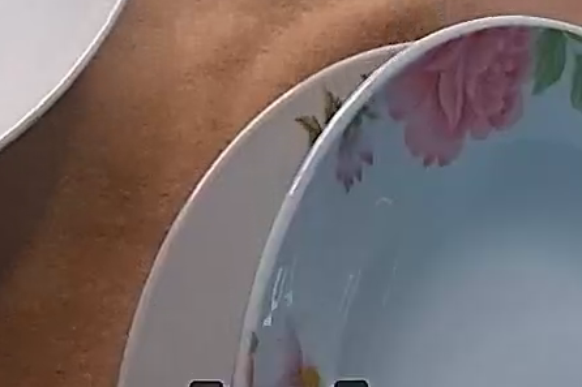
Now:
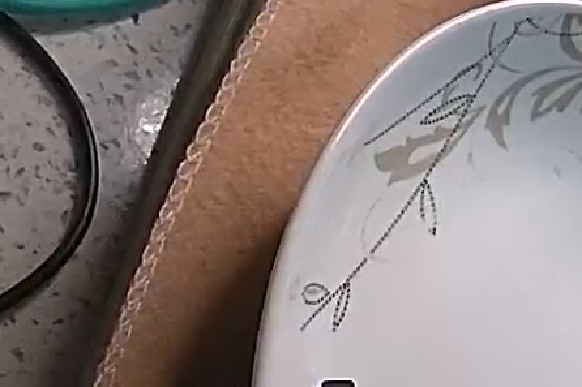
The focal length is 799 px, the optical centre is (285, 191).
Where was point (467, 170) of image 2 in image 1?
out of view
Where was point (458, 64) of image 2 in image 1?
out of view
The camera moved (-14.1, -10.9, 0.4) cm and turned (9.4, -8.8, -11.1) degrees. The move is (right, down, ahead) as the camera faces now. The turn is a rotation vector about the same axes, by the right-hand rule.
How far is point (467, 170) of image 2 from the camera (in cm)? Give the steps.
Match in image 1: out of view, so can't triangulate
Depth by eye: about 15.7 cm
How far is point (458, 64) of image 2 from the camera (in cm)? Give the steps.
Match in image 1: out of view, so can't triangulate
Depth by eye: about 14.9 cm
